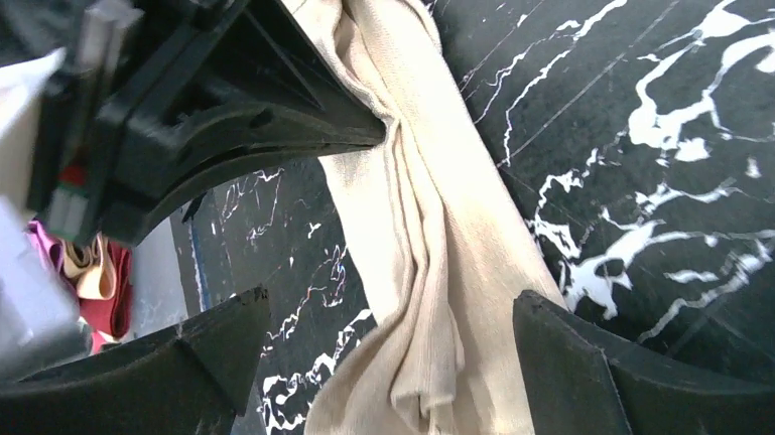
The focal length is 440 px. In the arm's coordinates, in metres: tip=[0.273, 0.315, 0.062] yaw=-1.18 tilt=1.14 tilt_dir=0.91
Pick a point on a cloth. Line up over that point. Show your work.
Cloth: at (420, 418)
Going straight down, the gripper lands at: (429, 294)
Offset right in the picture ≈ 0.002 m
Offset up in the picture ≈ -0.044 m
Picture right, in the arm's axes = (cos(yaw), sin(yaw)) = (cos(-1.18), sin(-1.18)) = (0.381, -0.925)
Picture up, in the arm's axes = (-sin(yaw), cos(yaw)) = (0.925, 0.381)
Move = offset right × picture right + offset up × picture up = 0.002 × (0.381, -0.925) + (-0.044) × (0.925, 0.381) = (-0.040, -0.019) m
Goal = tip + move = (0.273, 0.315) + (-0.040, -0.019) = (0.233, 0.296) m
Distance to move = √((-0.040)² + (-0.019)²) = 0.044 m
Lined up before the move (within 0.02 m)? 0.044 ≥ 0.02, so no
